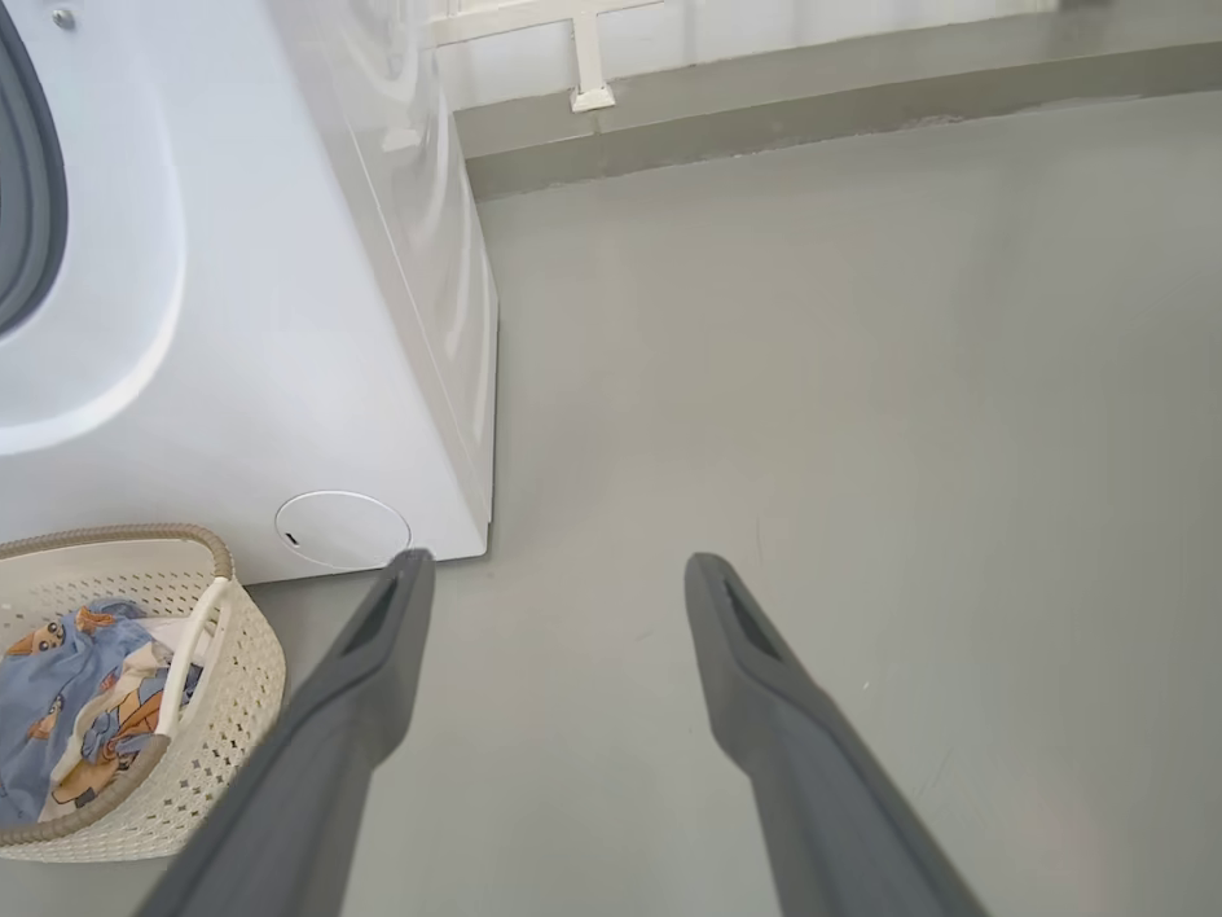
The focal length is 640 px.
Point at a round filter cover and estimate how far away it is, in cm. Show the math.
Location: (342, 530)
Endpoints: (276, 532), (409, 532)
Size in pixels = 409 − 276 = 133 px
Physical size ≈ 10.6 cm
Depth = focal length × physical size ÷ size in pixels = 640 × 10.6 ÷ 133 = 51.0 cm
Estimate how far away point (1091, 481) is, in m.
0.500
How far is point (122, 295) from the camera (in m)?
0.366
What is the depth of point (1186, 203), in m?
0.721
